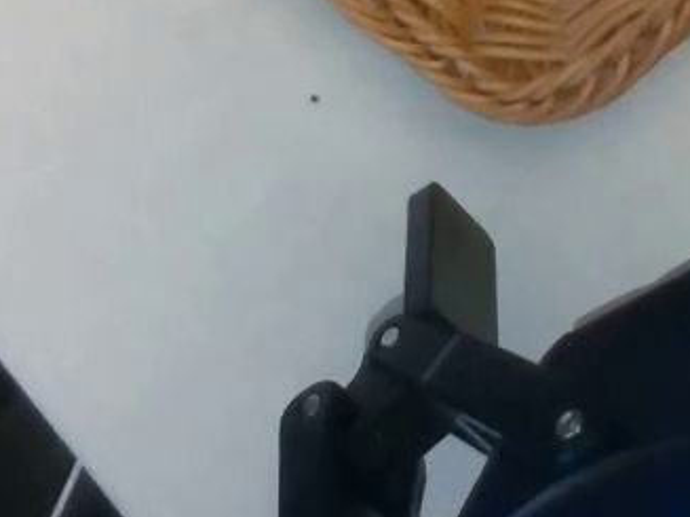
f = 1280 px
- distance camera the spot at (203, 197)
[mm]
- 440 millimeters
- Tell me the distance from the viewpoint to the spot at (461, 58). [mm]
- 331 millimeters
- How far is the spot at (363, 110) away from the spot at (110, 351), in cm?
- 14.0 centimeters
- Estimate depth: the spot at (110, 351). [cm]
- 47.9 centimeters
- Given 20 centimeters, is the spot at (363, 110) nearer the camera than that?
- no
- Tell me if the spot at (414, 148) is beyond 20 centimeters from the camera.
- yes
